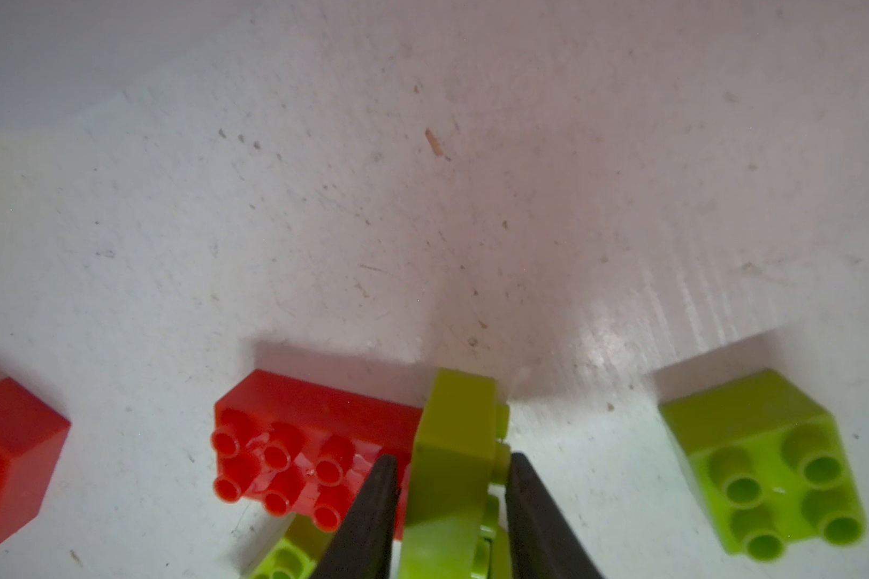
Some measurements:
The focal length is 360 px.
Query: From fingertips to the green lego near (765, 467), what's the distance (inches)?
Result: 3.1 inches
